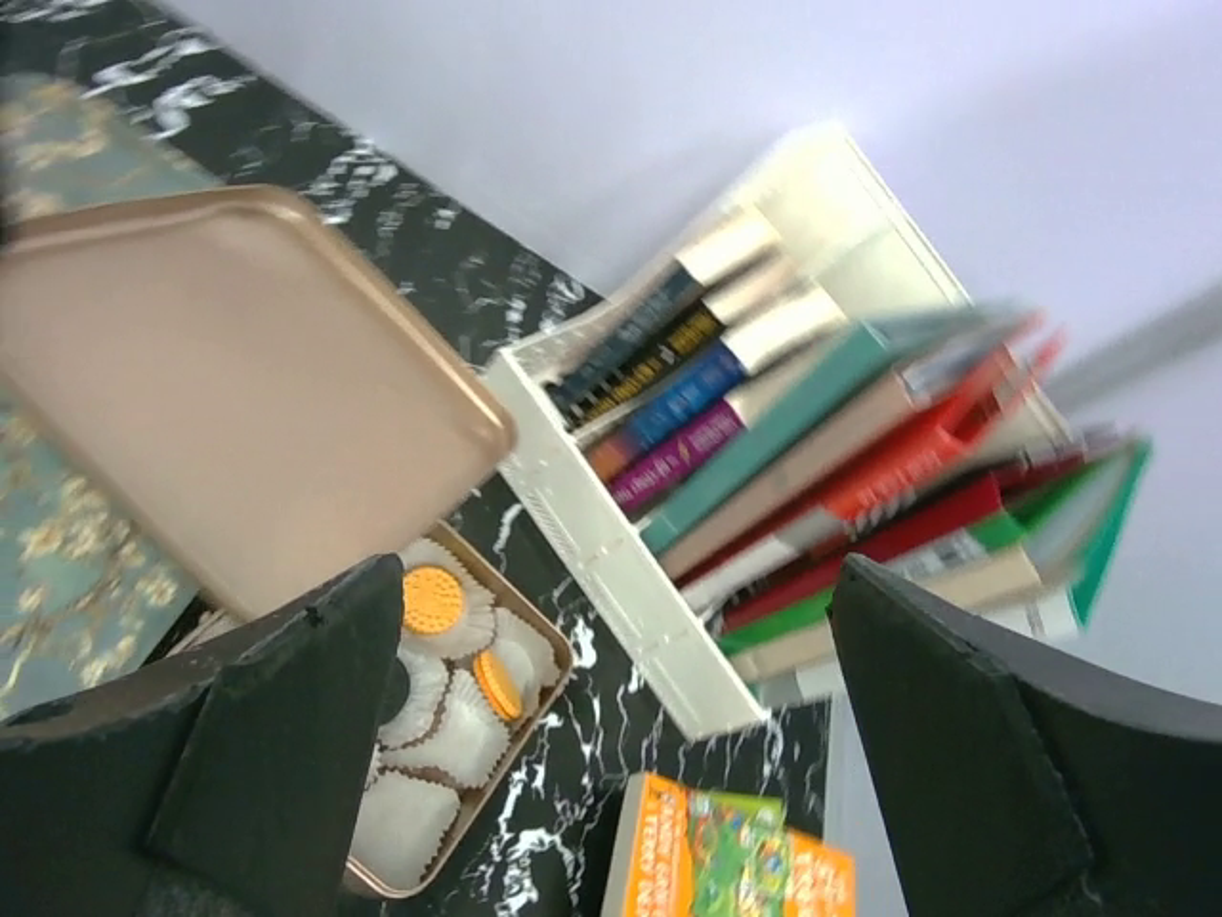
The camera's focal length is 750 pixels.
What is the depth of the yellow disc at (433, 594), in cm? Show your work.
Physical span ≈ 4.7 cm
Edge pixels: (433, 566), (433, 635)
Span in the image = 635 - 566 = 69 px
Distance = focal length × physical span / span in the image = 750 × 4.7 / 69 = 51.1 cm
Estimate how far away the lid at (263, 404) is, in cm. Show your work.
Physical span ≈ 18.4 cm
Edge pixels: (79, 211), (399, 547)
Span in the image = √((399 - 79)² + (547 - 211)²) = 464 px
Distance = focal length × physical span / span in the image = 750 × 18.4 / 464 = 29.7 cm
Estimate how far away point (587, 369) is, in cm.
61.3
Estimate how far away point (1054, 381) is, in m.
0.699
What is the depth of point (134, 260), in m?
0.309
